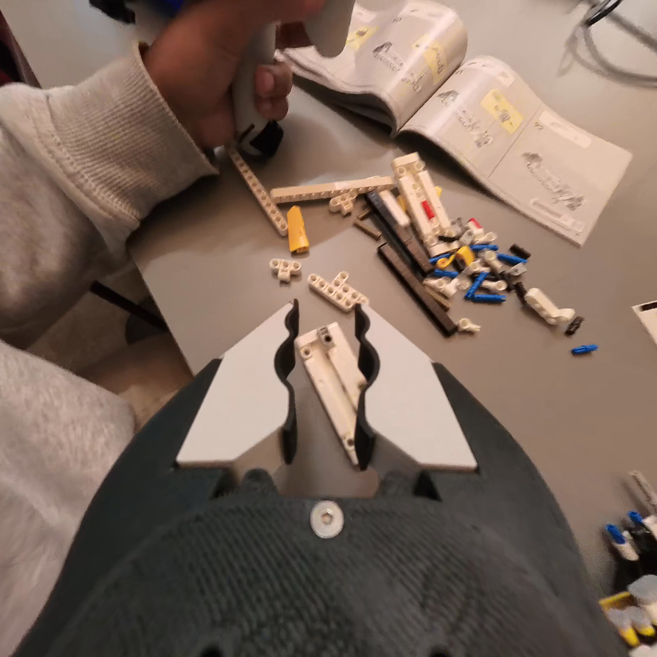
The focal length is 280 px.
The long white lego panel seen at column 332, row 384 to the spot at column 133, row 333, how far, in m? Use a full sentence.

The long white lego panel seen at column 332, row 384 and the spot at column 133, row 333 are 0.92 metres apart.

The spot at column 133, row 333 and the spot at column 568, row 411: which one is nearer to the camera? Use a full sentence.

In the comparison between the spot at column 133, row 333 and the spot at column 568, row 411, the closer to the camera is the spot at column 568, row 411.

Is the long white lego panel seen at column 332, row 384 more than 0.1 metres from where the picture was taken?

yes

Between the spot at column 15, row 558 and the spot at column 246, row 64, which is nearer the lens? Use a full sentence.

Weighing the spot at column 246, row 64 against the spot at column 15, row 558 for camera distance, the nearer is the spot at column 15, row 558.

I'd like to know the distance between the spot at column 568, row 411 and the spot at column 529, row 377. Give it in m. Use a full sentence.

Taking depth into account, the spot at column 568, row 411 and the spot at column 529, row 377 are 0.03 metres apart.

Camera-to-spot at column 17, row 551 range, in m? Use a full sentence.

The depth of the spot at column 17, row 551 is 0.12 metres.

Please tell me the depth of the spot at column 184, row 185 as seen from the camera. Give it in m. Use a full sentence.

In camera coordinates, the spot at column 184, row 185 has a depth of 0.21 metres.

Is the spot at column 529, row 377 in excess of 0.1 metres from the lens?

yes

